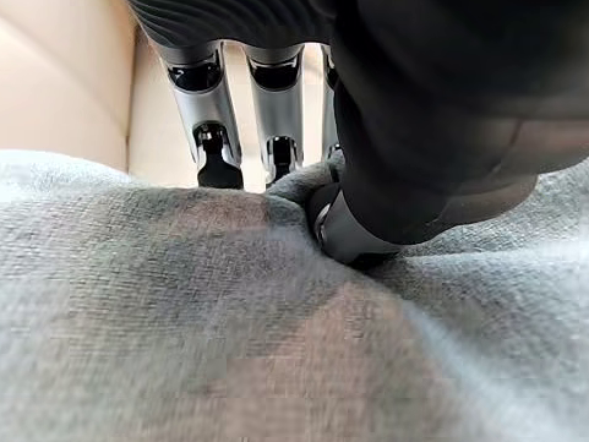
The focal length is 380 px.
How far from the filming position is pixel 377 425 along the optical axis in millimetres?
76

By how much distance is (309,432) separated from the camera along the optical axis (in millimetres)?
76

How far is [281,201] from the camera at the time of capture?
10.2cm

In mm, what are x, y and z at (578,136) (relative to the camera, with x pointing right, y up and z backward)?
(45, 13, -60)

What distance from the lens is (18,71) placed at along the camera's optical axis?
454mm

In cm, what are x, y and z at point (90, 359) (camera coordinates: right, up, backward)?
(-4.3, -2.9, -8.1)

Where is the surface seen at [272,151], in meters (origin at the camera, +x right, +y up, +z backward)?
(-0.009, 0.030, -0.167)

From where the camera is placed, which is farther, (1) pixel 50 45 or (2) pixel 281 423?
(1) pixel 50 45

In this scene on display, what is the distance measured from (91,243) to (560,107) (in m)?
0.09

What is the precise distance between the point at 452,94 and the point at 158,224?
0.215 feet

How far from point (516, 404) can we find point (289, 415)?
1.90 inches

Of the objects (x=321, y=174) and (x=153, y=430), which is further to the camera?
(x=321, y=174)

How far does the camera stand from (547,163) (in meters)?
0.06

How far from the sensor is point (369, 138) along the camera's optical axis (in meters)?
0.07

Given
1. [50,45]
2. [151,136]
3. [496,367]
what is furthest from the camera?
[151,136]

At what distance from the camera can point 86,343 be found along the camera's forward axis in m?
0.08

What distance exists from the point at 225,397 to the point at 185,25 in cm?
8.8

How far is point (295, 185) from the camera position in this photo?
0.11 meters

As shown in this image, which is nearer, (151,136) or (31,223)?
(31,223)

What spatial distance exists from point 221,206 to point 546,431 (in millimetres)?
86

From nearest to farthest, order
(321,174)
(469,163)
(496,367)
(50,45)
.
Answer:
(469,163), (496,367), (321,174), (50,45)

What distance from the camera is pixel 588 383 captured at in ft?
0.26

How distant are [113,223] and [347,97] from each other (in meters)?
0.06
